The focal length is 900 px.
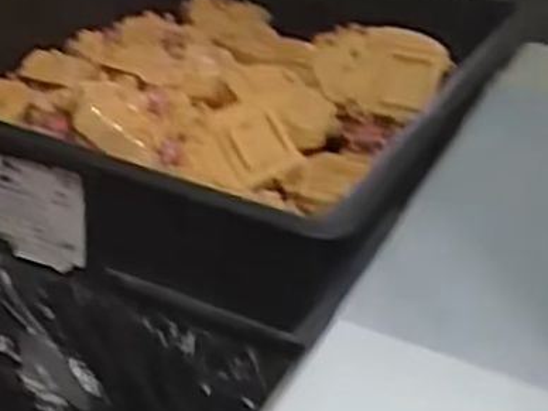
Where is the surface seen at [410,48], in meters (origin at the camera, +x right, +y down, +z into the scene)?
(0.102, -0.117, 0.703)

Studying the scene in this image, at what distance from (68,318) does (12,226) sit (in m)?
0.068

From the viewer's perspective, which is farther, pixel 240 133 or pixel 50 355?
pixel 240 133

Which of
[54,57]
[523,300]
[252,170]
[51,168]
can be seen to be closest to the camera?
[51,168]

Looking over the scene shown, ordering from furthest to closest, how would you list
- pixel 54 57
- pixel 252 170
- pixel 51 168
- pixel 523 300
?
1. pixel 54 57
2. pixel 523 300
3. pixel 252 170
4. pixel 51 168

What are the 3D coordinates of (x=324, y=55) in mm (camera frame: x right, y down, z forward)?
(38, -115, 716)

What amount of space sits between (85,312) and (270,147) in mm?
177

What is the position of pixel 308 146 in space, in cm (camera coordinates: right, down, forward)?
(2.5, -4.3, 66.9)

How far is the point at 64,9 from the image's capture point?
2.732ft

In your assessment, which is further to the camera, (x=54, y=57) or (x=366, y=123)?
(x=54, y=57)

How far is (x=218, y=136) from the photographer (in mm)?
649

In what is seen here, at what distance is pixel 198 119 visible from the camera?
2.194 feet

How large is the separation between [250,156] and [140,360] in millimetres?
177

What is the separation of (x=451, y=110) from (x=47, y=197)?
0.279 metres

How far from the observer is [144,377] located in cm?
53.3

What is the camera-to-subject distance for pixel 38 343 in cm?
57.4

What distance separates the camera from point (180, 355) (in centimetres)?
51.8

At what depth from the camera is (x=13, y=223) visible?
0.552 metres

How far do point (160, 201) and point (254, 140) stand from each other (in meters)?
0.092

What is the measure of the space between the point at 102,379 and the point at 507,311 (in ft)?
1.067

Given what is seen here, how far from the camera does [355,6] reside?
97.0 cm

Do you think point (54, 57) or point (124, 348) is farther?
point (54, 57)

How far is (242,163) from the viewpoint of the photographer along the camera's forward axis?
63.2cm
